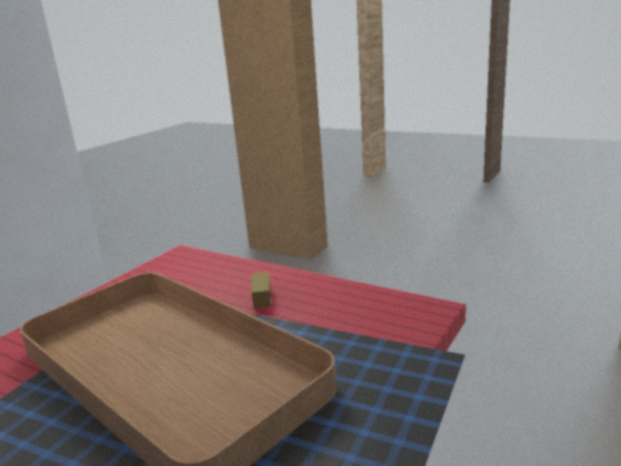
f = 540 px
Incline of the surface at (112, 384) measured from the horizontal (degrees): 0°
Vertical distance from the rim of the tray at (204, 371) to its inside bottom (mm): 33 mm
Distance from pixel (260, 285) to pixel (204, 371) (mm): 166 mm
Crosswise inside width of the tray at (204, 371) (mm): 186 mm
